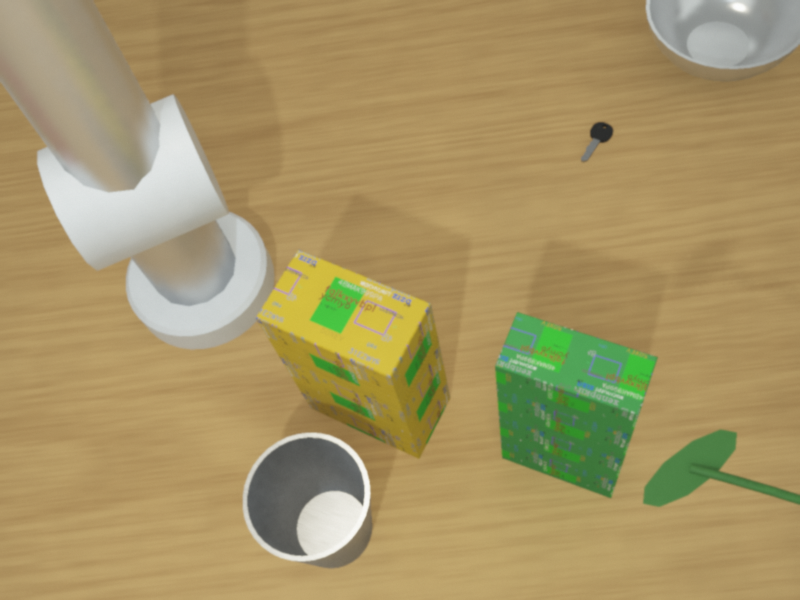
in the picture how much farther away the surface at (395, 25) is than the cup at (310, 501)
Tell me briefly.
Looks like 212 millimeters.
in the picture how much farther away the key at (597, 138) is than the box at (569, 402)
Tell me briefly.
Looks like 279 millimeters.
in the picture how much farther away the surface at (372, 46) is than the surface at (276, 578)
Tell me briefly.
Looks like 222 millimeters.
